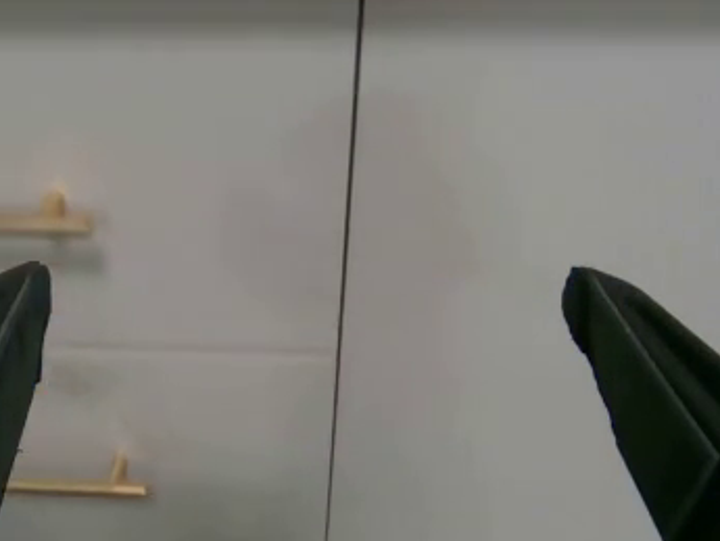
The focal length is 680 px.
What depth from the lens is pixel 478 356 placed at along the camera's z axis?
0.447 meters

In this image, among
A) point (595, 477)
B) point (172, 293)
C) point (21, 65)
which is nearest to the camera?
point (21, 65)

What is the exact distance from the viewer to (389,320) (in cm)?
42.1

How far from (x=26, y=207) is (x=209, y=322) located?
12.6 cm

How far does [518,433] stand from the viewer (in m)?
0.507

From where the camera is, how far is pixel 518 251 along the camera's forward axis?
1.285 feet

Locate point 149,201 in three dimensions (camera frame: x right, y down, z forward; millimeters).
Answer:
(-111, -36, 347)

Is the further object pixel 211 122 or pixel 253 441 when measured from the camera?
pixel 253 441

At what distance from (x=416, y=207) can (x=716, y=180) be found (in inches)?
5.85

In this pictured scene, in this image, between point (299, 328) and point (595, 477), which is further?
point (595, 477)

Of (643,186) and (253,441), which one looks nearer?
(643,186)

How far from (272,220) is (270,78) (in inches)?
3.17

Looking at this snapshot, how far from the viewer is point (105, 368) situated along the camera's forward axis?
42.7 centimetres

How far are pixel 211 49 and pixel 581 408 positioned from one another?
0.348 meters

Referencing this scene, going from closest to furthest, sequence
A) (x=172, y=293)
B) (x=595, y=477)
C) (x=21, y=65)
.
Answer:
(x=21, y=65) → (x=172, y=293) → (x=595, y=477)

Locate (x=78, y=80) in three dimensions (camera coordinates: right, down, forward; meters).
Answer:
(-0.129, -0.087, 0.300)

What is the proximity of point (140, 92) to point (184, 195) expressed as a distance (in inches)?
2.35

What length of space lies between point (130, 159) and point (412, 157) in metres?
0.139

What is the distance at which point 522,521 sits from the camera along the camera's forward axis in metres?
0.592

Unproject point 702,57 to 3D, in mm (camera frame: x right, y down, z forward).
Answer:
(146, -92, 323)

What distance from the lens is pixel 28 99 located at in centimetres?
30.3

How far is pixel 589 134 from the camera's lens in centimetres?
34.5

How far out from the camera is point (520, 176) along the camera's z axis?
0.358 meters
